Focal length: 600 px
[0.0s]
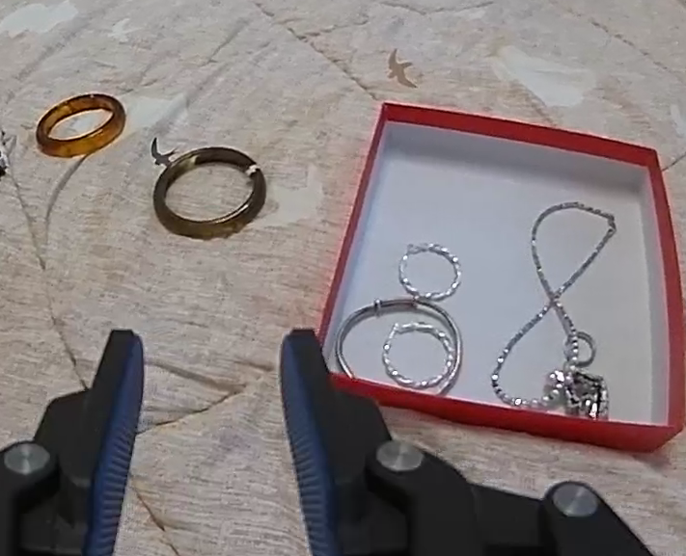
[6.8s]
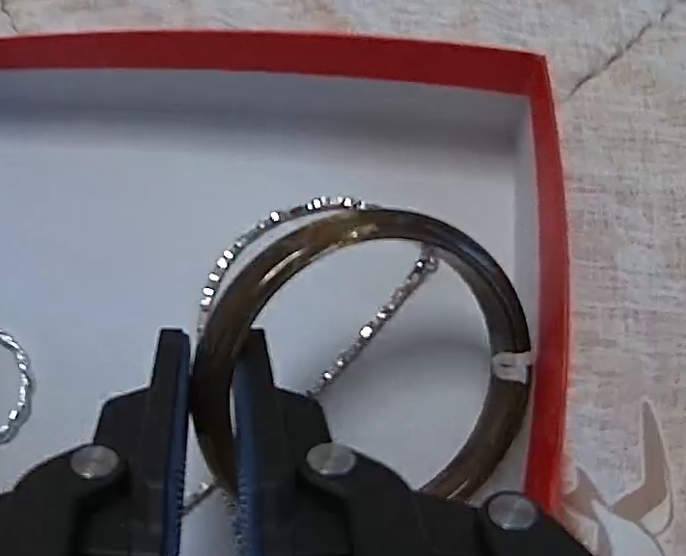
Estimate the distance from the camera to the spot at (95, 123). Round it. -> 0.19 m
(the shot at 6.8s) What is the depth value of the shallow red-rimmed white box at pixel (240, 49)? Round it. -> 0.16 m
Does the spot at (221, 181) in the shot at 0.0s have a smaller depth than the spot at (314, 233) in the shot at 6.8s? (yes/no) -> No
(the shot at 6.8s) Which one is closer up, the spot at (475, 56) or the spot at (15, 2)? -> The spot at (475, 56)
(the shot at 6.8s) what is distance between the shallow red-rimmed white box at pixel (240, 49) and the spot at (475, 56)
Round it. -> 0.07 m
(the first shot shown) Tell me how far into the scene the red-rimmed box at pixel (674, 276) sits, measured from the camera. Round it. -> 0.32 m
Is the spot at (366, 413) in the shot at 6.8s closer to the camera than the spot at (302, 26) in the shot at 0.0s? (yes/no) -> Yes
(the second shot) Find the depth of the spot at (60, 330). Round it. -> 0.16 m
